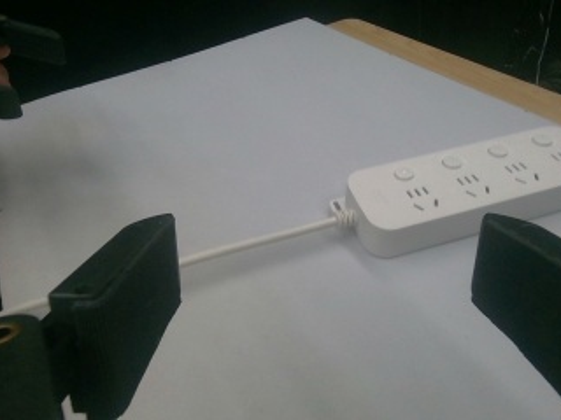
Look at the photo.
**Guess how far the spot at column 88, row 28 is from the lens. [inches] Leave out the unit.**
21.2

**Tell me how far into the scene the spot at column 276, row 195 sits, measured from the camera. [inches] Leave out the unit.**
13.2

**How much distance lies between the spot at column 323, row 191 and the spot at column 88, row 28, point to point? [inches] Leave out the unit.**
17.4

